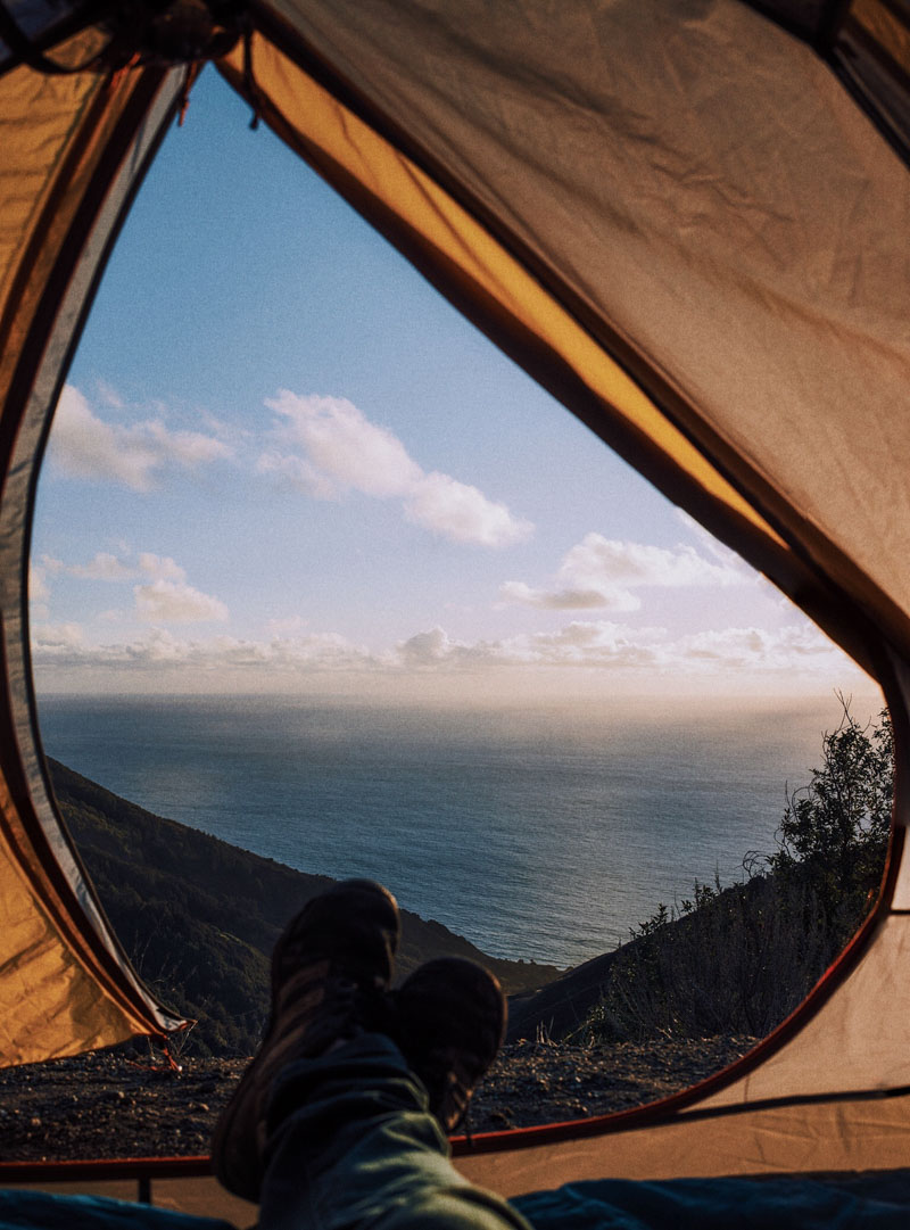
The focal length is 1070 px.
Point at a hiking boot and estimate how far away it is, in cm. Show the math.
Location: (309, 1010)
Opposite edges: (222, 1182), (377, 884)
Apparent size = √((377 − 222)² + (1182 − 884)²) = 336 px
Physical size ≈ 28.0 cm
Depth = focal length × physical size ÷ apparent size = 1070 × 28.0 ÷ 336 = 89.2 cm
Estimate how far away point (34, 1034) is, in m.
0.935
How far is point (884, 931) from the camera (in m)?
0.914
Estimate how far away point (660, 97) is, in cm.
87.2
